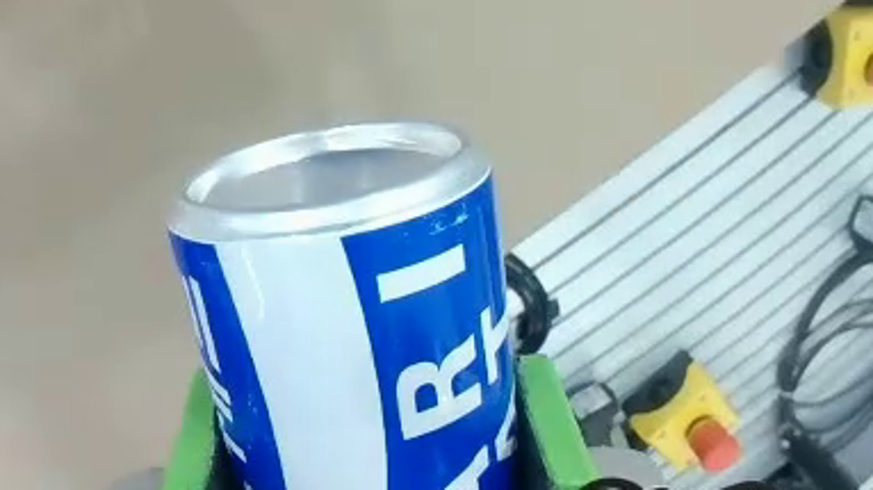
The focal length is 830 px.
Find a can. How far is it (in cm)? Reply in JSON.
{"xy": [352, 290], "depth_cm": 10.4}
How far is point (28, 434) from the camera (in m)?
0.46
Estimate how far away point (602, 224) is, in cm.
63.1
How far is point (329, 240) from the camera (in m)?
0.10
